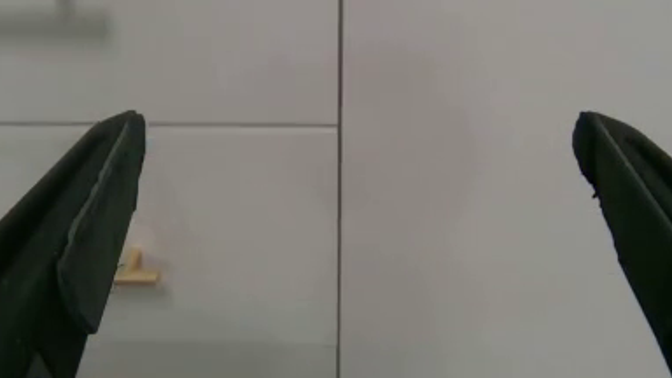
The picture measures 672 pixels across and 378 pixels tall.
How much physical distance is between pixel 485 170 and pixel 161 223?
243 mm

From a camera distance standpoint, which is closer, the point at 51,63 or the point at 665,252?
the point at 665,252

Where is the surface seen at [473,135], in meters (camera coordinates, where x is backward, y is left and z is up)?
(-0.388, -0.093, 0.036)

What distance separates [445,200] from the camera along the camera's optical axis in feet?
1.40

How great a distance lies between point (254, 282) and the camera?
484 mm

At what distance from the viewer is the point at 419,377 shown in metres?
0.58

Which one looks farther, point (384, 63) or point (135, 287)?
point (135, 287)

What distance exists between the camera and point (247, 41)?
339 millimetres

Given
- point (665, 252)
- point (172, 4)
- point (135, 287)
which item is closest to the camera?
point (665, 252)

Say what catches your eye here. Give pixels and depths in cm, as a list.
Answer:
- drawer fronts (44,55): 34.3 cm
- plain panel (552,2): 32.7 cm

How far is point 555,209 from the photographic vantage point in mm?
432

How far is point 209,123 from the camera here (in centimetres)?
37.9

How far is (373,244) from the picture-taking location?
0.46 metres

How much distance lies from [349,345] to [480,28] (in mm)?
324

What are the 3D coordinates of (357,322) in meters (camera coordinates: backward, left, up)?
(-0.520, -0.019, -0.118)

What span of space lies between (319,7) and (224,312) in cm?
29.3

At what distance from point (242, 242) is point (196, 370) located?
0.18 meters

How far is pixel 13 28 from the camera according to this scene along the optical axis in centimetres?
33.1
